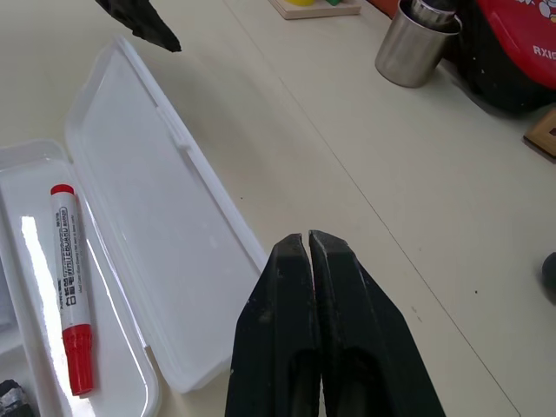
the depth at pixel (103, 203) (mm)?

227 mm

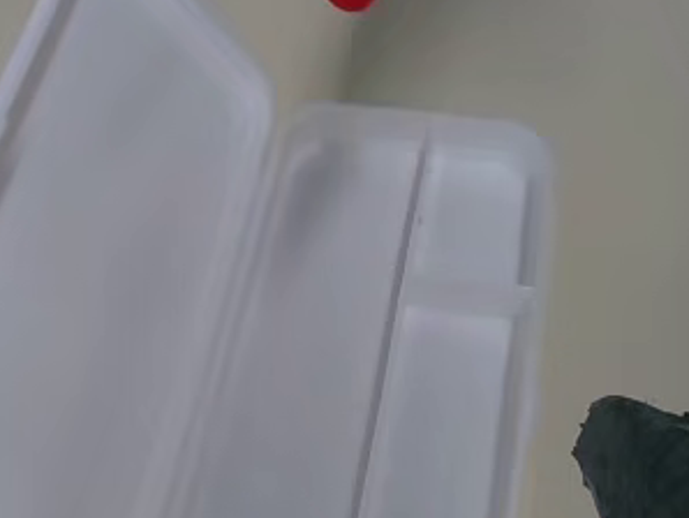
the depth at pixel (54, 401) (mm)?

220 mm

